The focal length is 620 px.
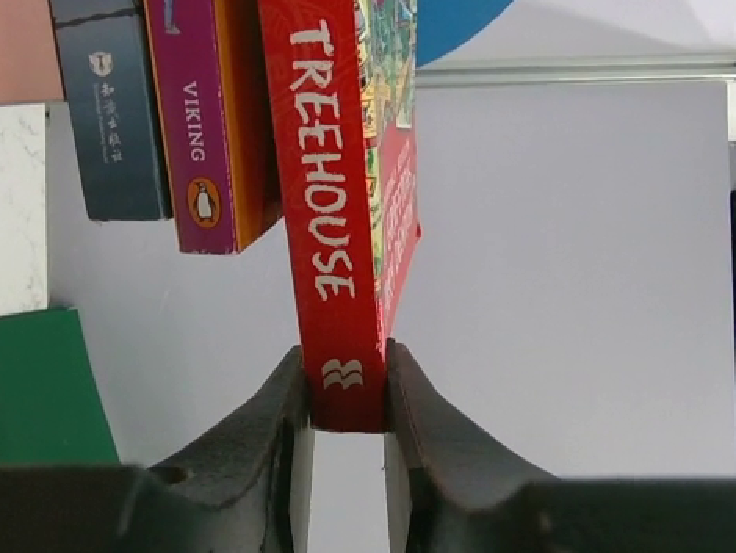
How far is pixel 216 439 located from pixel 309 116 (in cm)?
5.4

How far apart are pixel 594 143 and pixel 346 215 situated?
0.81m

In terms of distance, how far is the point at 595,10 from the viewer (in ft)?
2.24

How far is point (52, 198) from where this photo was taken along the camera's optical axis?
83.7 cm

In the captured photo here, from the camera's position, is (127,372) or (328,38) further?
(127,372)

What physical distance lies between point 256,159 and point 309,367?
42 millimetres

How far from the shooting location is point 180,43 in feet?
0.34

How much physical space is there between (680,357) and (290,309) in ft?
1.77

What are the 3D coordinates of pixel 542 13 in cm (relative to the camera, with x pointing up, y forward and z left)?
(29.6, 68.9, -19.6)

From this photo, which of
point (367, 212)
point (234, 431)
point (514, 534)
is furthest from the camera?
point (367, 212)

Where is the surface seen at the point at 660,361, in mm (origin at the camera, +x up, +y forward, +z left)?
(-116, 843, -399)

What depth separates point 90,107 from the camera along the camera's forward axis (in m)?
0.11

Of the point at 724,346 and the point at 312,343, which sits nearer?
the point at 312,343

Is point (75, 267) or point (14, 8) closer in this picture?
point (14, 8)

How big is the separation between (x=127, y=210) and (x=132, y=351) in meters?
0.83

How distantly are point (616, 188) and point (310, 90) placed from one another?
0.82 m

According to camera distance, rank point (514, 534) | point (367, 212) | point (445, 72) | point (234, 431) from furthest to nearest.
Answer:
point (445, 72), point (367, 212), point (234, 431), point (514, 534)

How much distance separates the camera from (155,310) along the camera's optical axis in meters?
0.88

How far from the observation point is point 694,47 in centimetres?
78.8

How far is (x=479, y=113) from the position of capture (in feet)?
2.78

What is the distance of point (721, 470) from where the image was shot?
841mm

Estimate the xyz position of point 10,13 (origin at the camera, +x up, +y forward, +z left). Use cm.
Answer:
(4.0, 9.1, 5.5)

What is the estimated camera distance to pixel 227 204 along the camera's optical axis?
0.11 metres
